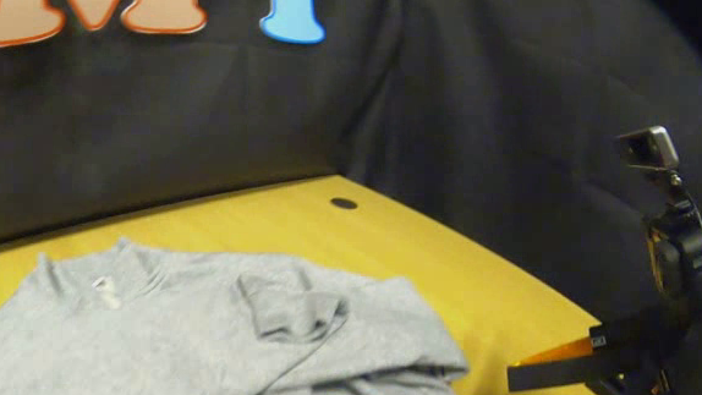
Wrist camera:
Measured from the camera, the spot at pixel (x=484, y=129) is 0.723 m away.
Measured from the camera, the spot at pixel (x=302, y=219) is 0.625 m away.
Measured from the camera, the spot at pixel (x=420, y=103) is 0.768 m away.
